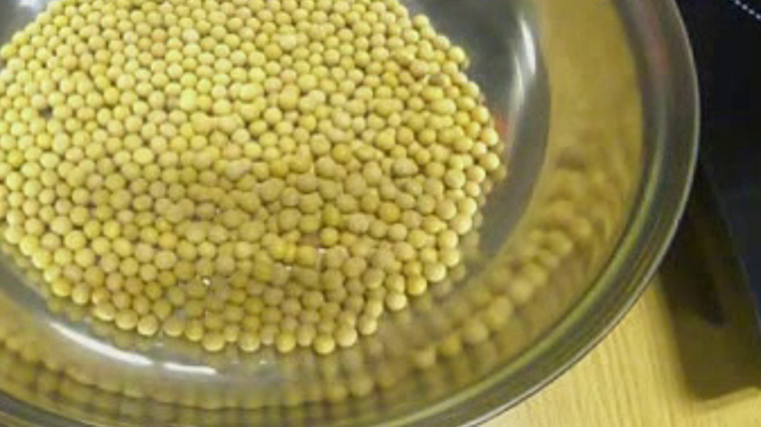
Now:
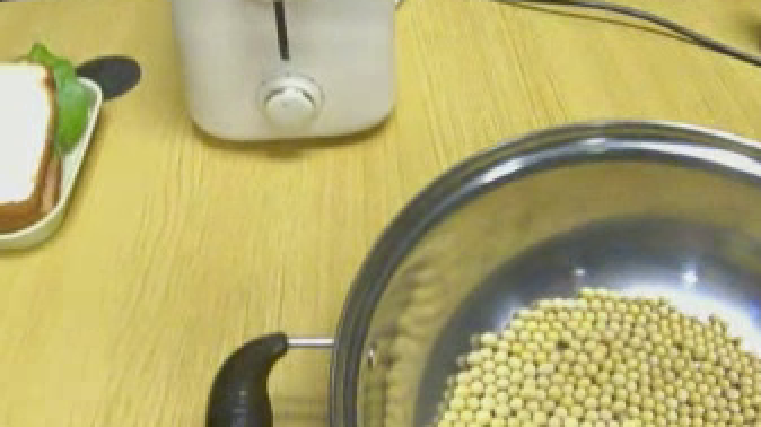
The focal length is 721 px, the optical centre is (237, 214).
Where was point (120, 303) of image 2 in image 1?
out of view
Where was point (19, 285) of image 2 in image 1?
out of view
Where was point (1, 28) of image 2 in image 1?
out of view
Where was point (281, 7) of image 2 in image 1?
out of view
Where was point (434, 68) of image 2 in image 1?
out of view
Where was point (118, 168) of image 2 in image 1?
out of view
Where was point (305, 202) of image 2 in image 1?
out of view
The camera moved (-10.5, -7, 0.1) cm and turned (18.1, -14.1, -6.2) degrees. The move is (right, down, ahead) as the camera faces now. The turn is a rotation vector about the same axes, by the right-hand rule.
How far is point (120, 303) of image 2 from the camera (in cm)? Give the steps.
Same point in image 1: out of view, so can't triangulate
Depth by eye: about 32.0 cm
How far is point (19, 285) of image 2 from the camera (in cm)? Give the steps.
Same point in image 1: out of view, so can't triangulate
Depth by eye: about 33.4 cm
